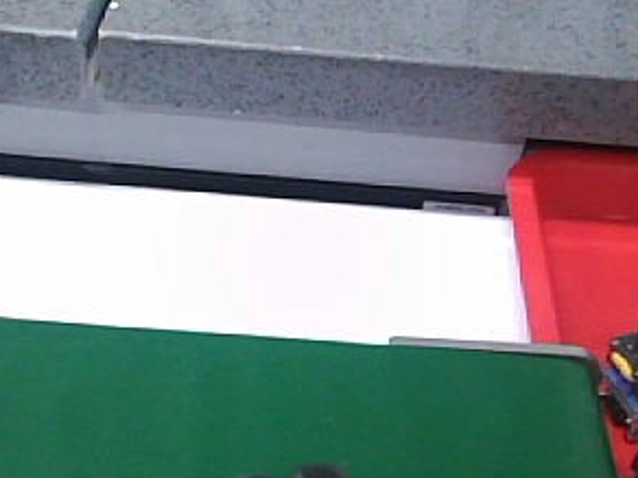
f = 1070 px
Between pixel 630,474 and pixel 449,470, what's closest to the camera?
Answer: Pixel 449,470
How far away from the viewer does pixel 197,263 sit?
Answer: ~53.6 centimeters
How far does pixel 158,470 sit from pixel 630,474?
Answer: ~20.5 centimeters
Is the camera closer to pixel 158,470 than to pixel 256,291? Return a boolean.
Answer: True
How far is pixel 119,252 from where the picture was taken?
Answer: ~53.9 centimeters
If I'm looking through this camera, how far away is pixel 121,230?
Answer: ~55.1 centimeters
